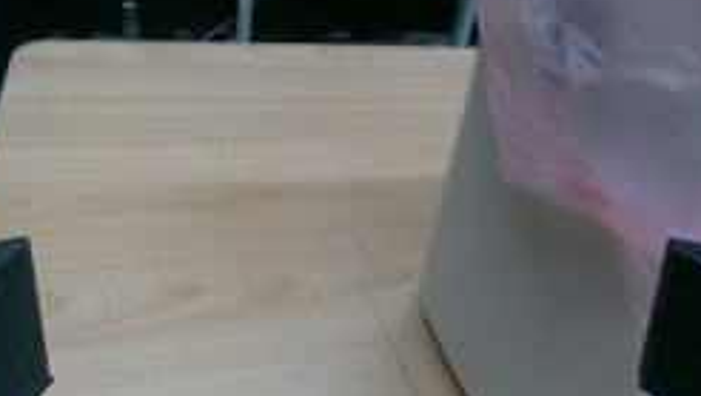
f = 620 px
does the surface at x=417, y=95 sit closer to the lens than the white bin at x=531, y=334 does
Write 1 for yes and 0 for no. 0
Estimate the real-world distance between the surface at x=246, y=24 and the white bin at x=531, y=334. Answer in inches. ~76.6in
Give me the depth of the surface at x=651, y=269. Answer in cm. ~10.3cm
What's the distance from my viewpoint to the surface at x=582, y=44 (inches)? ~4.9in
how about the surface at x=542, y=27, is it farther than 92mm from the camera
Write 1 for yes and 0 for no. 1
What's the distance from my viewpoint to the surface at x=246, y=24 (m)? ~1.979m
